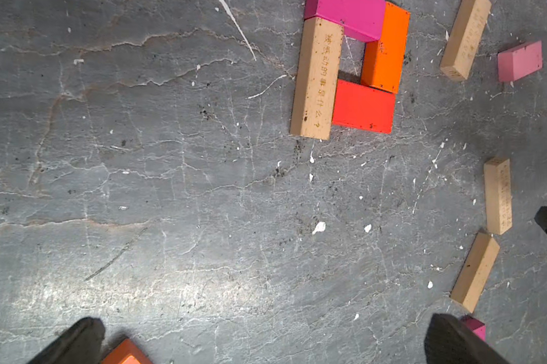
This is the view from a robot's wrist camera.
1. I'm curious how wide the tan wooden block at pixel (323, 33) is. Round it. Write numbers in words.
Three centimetres
